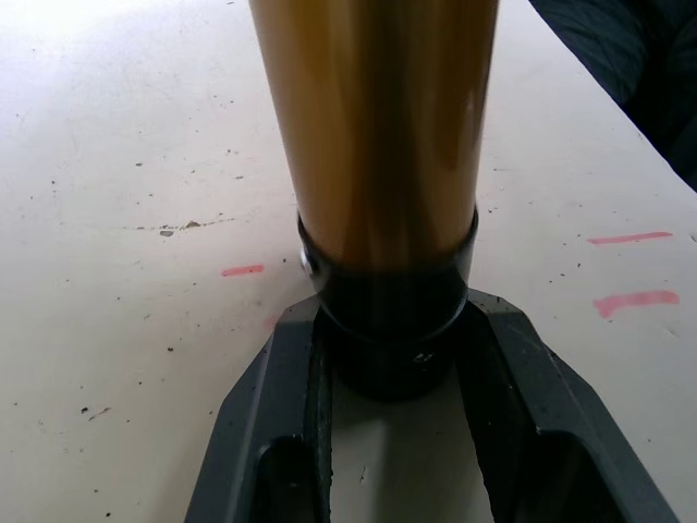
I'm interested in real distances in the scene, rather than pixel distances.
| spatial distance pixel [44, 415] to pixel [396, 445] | 79 mm. |
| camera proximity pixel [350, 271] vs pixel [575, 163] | Pixel [350, 271]. |
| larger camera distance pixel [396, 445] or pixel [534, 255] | Pixel [534, 255]. |
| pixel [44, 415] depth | 95 mm. |
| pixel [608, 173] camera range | 138 mm. |
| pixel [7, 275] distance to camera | 122 mm. |
